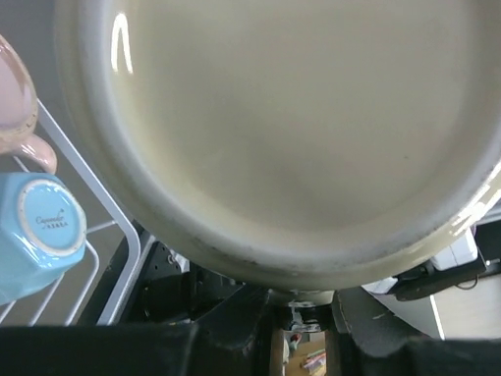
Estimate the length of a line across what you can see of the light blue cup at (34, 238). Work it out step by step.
Real span: about 6.9 cm
Opposite edges: (34, 173), (34, 293)
Span in the image = 293 - 173 = 120 px
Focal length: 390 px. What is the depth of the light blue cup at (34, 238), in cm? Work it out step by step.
Depth = focal length * real span / span in the image = 390 * 6.9 / 120 = 22.4 cm
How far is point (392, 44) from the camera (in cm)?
5.6
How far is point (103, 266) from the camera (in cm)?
44.8
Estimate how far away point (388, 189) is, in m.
0.06
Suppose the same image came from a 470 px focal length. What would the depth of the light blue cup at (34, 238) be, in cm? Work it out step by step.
Depth = focal length * real span / span in the image = 470 * 6.9 / 120 = 27.0 cm
